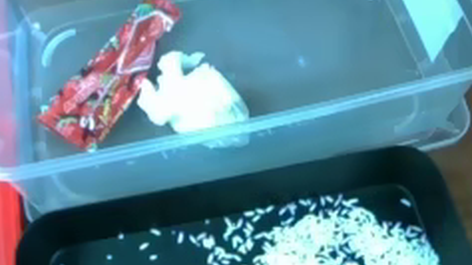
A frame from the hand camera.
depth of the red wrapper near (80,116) Somewhere near 45.5 centimetres.
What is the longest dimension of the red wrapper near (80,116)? around 12.9 centimetres
